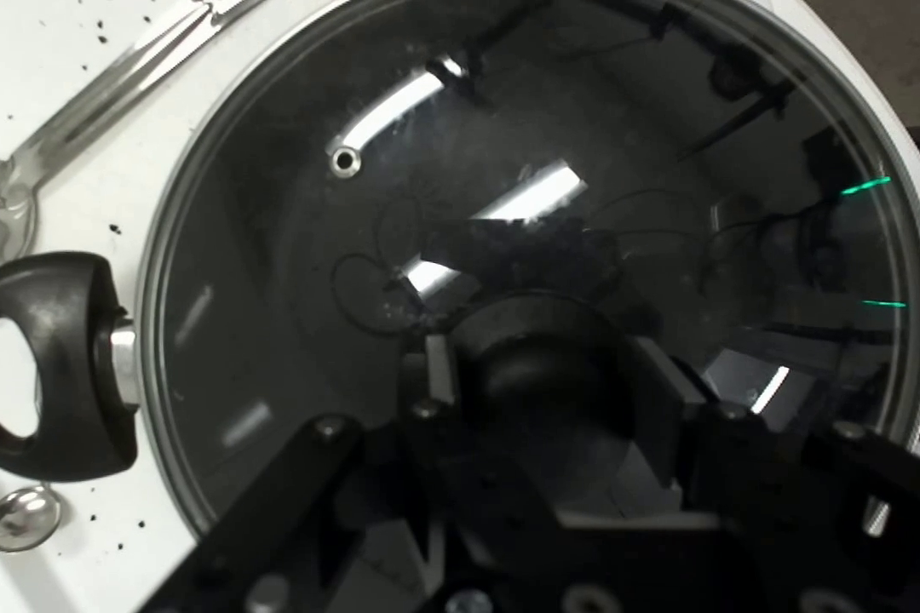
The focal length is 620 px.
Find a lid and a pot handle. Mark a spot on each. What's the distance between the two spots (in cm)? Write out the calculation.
Lid: pixel (637, 126), depth ≈ 21.0 cm
Pot handle: pixel (50, 290), depth ≈ 20.7 cm
Difference across the image ≈ 20.3 cm
Depth difference = 21.0 - 20.7 = 0.3 cm
Straight-line distance = √(difference across the image² + depth difference²) = √(20.3² + 0.3²) = 20.3 cm
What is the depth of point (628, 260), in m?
0.22
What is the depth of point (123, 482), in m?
0.35
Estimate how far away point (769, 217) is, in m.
0.21
